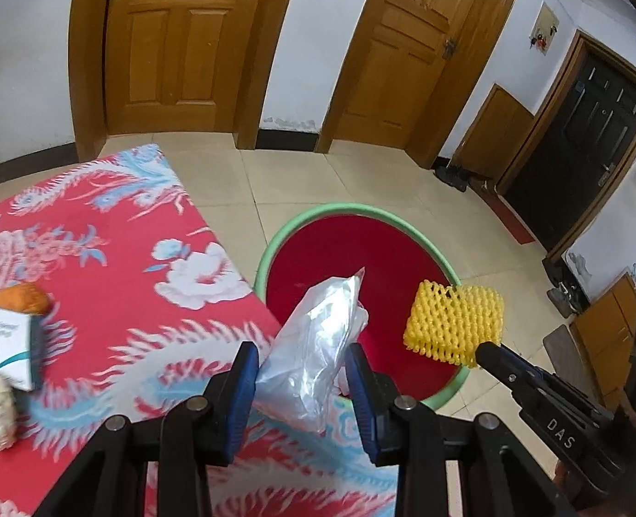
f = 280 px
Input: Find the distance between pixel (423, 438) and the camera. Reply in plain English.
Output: Approximately 60 mm.
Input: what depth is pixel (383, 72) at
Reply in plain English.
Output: The depth is 1487 mm.
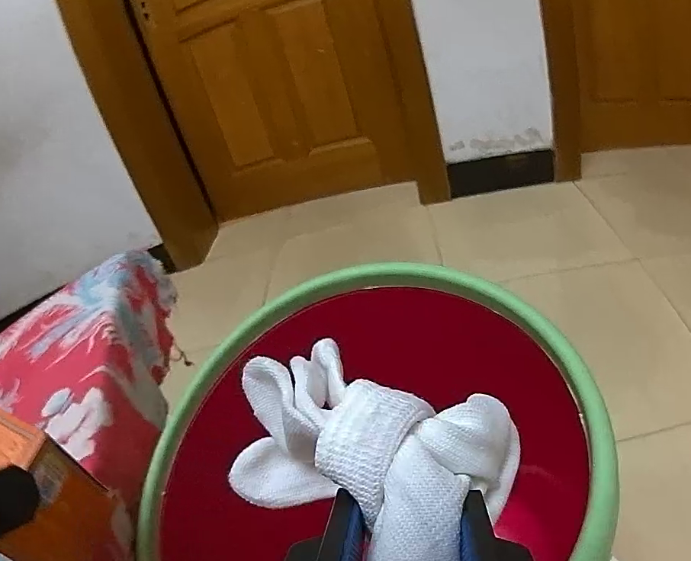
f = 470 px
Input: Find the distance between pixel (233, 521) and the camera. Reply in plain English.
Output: Approximately 277 mm.
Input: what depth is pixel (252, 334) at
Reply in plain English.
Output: The depth is 286 mm.
